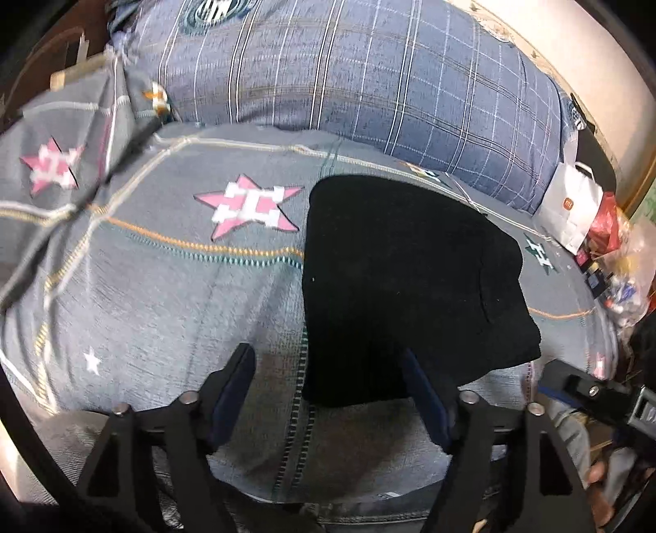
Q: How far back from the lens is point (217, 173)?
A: 238mm.
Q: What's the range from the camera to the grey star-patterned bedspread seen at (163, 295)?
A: 146mm.
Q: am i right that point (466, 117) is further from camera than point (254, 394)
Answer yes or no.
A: Yes.
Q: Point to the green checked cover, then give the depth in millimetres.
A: I don't see the green checked cover anywhere in the frame.
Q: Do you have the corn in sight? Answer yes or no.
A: No.
